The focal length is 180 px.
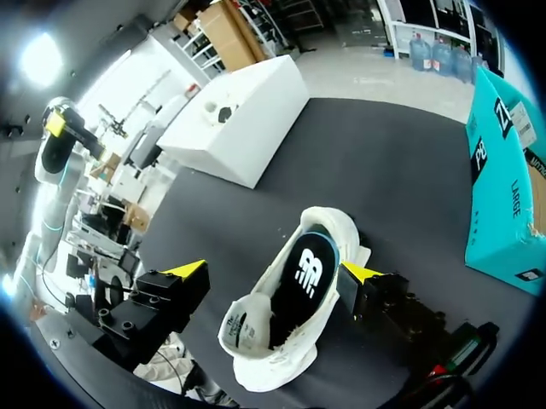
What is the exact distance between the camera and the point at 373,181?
0.844 ft

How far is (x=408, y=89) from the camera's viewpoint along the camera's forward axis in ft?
3.842

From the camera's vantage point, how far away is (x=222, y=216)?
382 mm

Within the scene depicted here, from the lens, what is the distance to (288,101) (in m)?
0.369

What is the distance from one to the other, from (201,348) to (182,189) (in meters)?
0.460

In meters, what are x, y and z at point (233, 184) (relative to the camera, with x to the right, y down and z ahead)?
(-0.095, -0.038, 0.410)

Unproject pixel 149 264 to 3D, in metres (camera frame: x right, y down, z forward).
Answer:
(-0.407, 0.208, 0.461)

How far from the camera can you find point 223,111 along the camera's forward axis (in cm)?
46.4

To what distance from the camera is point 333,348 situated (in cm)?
17.5

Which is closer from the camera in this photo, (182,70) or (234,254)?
(234,254)

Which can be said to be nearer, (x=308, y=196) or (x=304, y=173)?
(x=308, y=196)

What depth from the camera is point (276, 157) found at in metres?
0.382

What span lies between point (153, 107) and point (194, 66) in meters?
1.510

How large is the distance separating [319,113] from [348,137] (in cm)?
11.4

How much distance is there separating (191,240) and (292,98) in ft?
1.363

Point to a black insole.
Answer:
(303,276)

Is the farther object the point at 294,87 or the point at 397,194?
the point at 294,87

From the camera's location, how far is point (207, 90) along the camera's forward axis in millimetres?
533
